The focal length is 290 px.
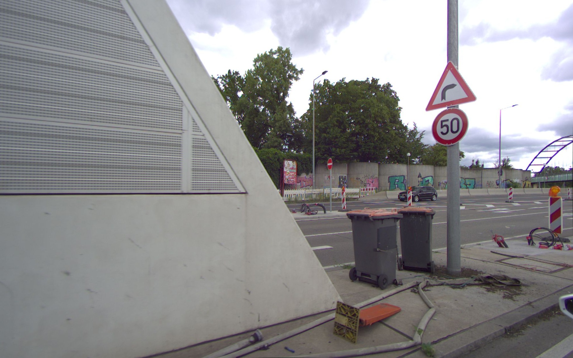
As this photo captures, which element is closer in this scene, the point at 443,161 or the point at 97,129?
the point at 97,129

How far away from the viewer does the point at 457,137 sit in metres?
4.69

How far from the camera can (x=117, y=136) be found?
232 centimetres

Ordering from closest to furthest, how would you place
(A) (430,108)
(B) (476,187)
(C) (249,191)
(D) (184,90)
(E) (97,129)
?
(E) (97,129) → (D) (184,90) → (C) (249,191) → (A) (430,108) → (B) (476,187)

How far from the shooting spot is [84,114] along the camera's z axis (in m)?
2.21

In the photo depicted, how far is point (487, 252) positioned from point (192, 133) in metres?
6.53

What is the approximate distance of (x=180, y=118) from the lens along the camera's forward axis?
2551 mm

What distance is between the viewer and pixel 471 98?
4.56 metres

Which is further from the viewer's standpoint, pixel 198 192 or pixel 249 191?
pixel 249 191

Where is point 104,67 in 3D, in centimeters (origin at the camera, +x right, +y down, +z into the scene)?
(-143, -85, 229)

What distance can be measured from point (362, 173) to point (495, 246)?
104 feet

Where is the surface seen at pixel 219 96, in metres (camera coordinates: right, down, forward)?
(-0.62, -0.73, 2.66)

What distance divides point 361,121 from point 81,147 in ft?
117

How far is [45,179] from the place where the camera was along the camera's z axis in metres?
2.08

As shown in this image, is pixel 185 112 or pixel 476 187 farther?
pixel 476 187

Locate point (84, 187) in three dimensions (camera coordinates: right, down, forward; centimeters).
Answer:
(-152, 5, 219)

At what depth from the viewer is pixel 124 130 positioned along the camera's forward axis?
236cm

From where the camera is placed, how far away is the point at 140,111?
237cm

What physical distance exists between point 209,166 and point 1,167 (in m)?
1.41

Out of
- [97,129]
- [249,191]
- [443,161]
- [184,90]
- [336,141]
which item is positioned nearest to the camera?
[97,129]

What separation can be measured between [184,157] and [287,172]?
30.8 m

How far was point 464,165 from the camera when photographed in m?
51.8

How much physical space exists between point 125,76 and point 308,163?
33166 mm
